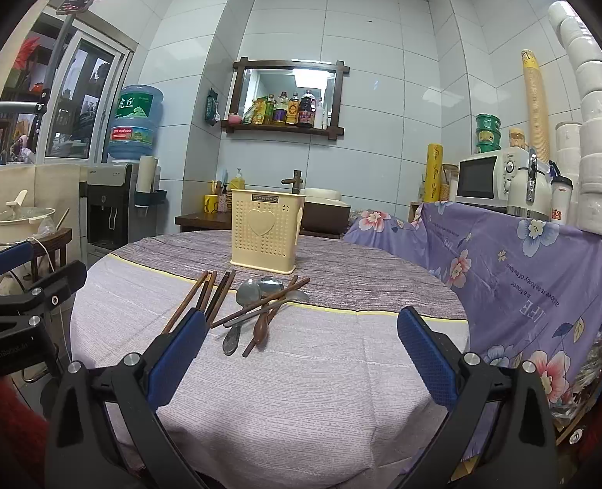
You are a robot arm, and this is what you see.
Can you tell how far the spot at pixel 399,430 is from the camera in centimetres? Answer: 13.8 cm
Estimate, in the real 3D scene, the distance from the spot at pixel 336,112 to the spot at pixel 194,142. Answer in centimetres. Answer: 86.7 cm
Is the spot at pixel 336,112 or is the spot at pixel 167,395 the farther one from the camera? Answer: The spot at pixel 336,112
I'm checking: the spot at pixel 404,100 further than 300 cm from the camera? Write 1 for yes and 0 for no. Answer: 0
